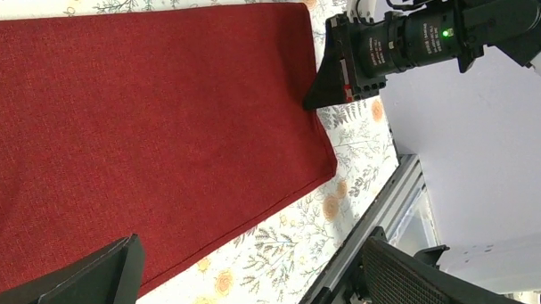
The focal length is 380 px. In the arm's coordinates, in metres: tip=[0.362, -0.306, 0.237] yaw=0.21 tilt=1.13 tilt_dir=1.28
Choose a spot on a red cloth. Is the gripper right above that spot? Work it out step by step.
Red cloth: at (79, 131)
Spot straight below the gripper: (58, 224)
Error right in the image: about 0.014 m
Error up in the image: about 0.077 m
Image right, in the arm's axes = (cos(yaw), sin(yaw)) = (cos(0.21), sin(0.21)) = (0.978, 0.208)
Image up, in the arm's axes = (-sin(yaw), cos(yaw)) = (-0.208, 0.978)
Move = error right * image right + error up * image up = 0.014 * (0.978, 0.208) + 0.077 * (-0.208, 0.978) = (-0.002, 0.078) m
Target = tip + move = (0.362, -0.306) + (-0.002, 0.078) = (0.360, -0.228) m
Length of the move = sqrt((-0.002)^2 + 0.078^2) = 0.078 m
Lined up (within 0.02 m)? 0.078 >= 0.02, so no
